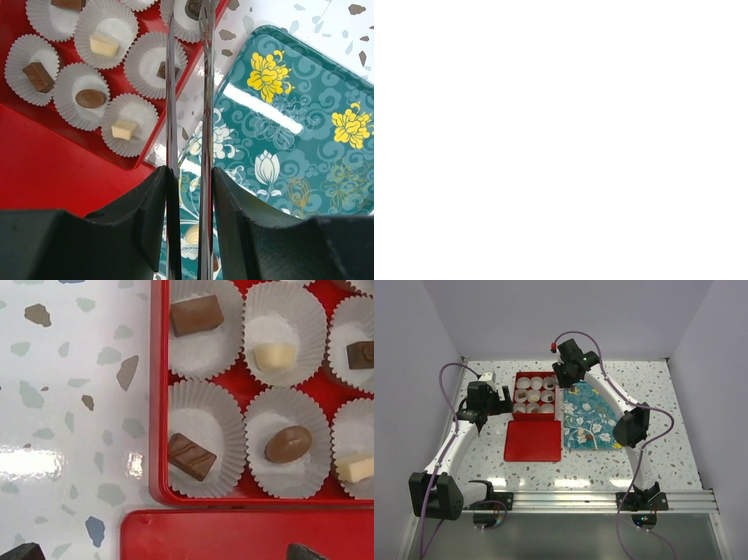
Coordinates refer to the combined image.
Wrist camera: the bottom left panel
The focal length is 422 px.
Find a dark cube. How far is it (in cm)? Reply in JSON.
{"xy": [362, 355], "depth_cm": 32.5}
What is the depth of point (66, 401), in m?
0.297
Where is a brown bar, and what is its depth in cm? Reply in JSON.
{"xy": [196, 316], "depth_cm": 30.0}
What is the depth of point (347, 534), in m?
0.334
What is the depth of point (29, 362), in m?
0.294
